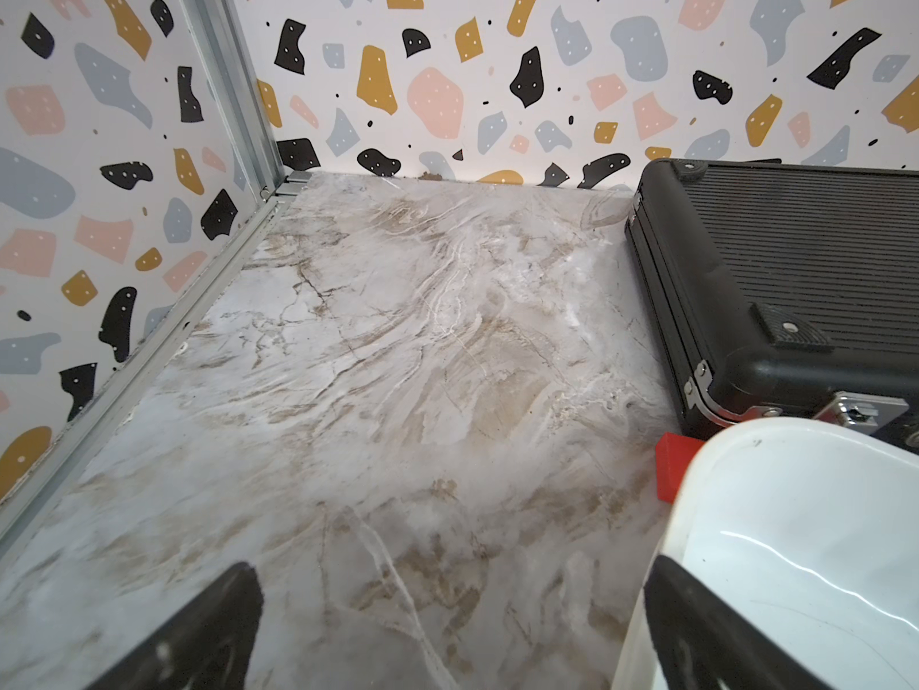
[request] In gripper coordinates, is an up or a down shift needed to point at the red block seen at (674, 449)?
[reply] The gripper should go down.
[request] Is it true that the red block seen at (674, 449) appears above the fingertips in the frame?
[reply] Yes.
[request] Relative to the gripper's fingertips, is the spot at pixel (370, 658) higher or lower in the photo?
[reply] In the photo, the spot at pixel (370, 658) appears lower than the gripper's fingertips.
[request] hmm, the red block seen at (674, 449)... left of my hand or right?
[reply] Confirmed: right.
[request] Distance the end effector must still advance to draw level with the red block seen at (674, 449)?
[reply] I'd say 84 mm.
